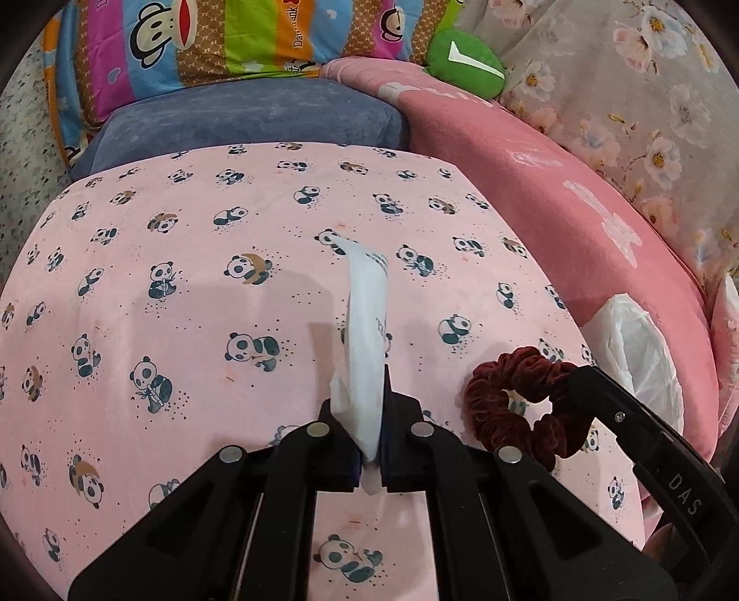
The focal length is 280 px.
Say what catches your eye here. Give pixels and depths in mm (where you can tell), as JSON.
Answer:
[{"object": "white plastic bag", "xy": [642, 351]}, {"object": "striped monkey-print pillow", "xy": [221, 41]}, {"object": "pink blanket", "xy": [530, 175], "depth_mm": 413}, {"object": "blue cushion", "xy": [249, 115], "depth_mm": 414}, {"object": "panda-print sheet", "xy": [184, 287], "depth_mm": 177}, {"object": "dark red velvet scrunchie", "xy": [513, 407]}]

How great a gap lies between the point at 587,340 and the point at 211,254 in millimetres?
410

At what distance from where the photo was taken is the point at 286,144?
1.111 ft

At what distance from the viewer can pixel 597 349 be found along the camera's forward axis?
0.24 m

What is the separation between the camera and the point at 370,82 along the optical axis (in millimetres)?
625

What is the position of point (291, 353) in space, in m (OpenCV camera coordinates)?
(-0.049, 0.033, 0.172)

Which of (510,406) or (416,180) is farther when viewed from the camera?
(416,180)

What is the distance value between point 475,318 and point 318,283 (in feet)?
0.42

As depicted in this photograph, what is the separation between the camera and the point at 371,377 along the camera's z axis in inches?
3.24

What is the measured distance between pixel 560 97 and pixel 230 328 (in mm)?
1249

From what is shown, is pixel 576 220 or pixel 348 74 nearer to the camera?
pixel 576 220

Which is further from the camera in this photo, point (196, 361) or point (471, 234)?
point (471, 234)

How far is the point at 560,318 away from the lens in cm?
25.5

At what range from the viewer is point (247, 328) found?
174 mm

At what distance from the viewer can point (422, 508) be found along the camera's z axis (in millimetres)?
130

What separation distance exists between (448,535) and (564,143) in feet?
4.11

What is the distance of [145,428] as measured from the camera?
116 mm

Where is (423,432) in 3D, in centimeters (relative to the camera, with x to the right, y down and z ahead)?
(1.6, 3.9, 7.6)
